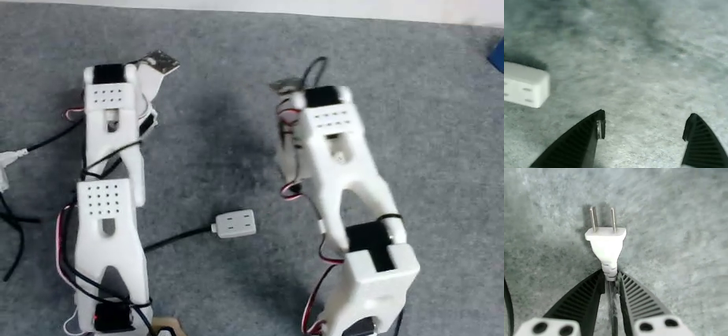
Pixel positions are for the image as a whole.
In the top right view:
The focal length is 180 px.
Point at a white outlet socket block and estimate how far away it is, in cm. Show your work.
Position in the image: (518, 84)
Edge pixels: (512, 102), (521, 65)
Apparent size = √((521 − 512)² + (102 − 65)²) = 38 px
Physical size ≈ 3.3 cm
Depth = focal length × physical size ÷ apparent size = 180 × 3.3 ÷ 38 = 15.6 cm
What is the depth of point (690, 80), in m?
0.16
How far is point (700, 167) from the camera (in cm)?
7.8
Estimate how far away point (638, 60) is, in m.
0.15
